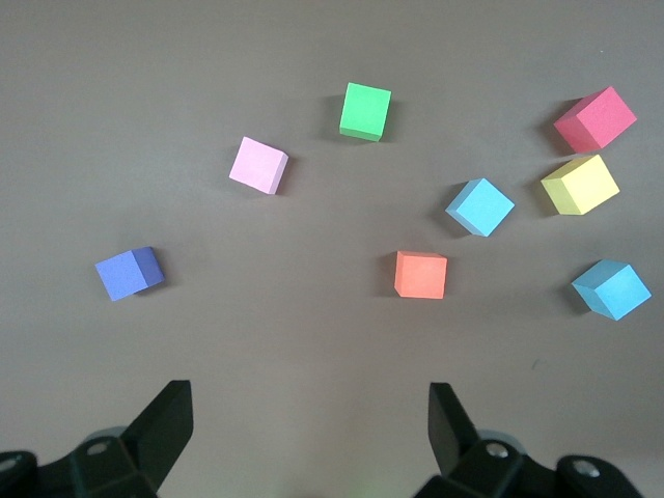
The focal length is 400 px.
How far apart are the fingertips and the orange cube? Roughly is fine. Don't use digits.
four hundred thirty-seven millimetres
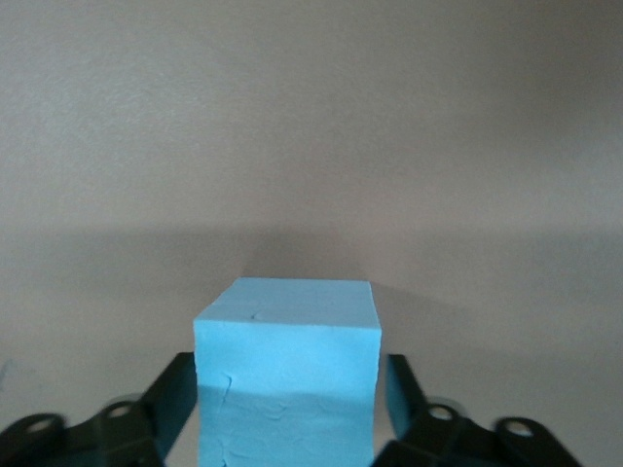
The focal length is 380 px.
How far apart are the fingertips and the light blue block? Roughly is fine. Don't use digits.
fifty-three millimetres
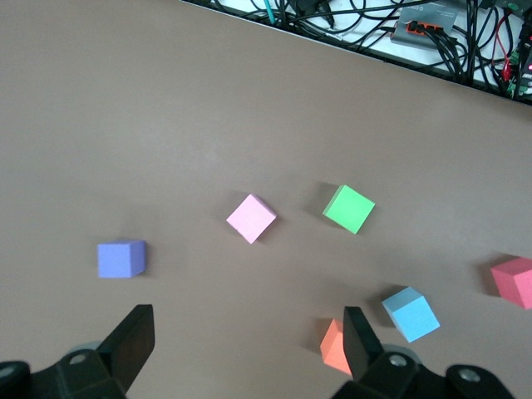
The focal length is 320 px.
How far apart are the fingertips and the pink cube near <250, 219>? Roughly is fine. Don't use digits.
three hundred ninety-six millimetres
